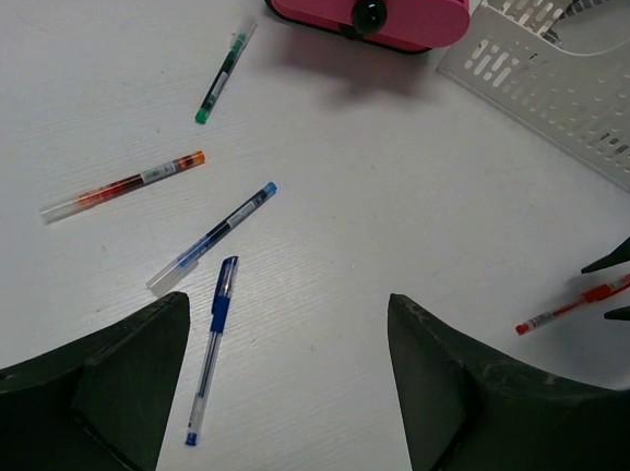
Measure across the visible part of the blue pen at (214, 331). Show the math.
Real size ~ 14.7 cm
Endpoints: (191, 445), (230, 257)
Size in the image = sqrt((230 - 191)**2 + (445 - 257)**2) = 192 px
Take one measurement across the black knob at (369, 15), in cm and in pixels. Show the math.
Real size ~ 2.9 cm
Endpoints: (352, 15), (387, 15)
Size in the image = 387 - 352 = 35 px
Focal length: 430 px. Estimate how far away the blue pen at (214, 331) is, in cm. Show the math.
Depth = focal length * real size / size in the image = 430 * 14.7 / 192 = 32.9 cm
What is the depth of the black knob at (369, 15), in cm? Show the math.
Depth = focal length * real size / size in the image = 430 * 2.9 / 35 = 35.6 cm
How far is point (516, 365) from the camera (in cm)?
8.4
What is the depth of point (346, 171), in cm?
41.7
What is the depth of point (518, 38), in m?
0.41
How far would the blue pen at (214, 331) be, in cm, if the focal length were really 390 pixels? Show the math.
Depth = focal length * real size / size in the image = 390 * 14.7 / 192 = 29.9 cm
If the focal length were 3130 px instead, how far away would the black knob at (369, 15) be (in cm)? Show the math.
Depth = focal length * real size / size in the image = 3130 * 2.9 / 35 = 259.3 cm
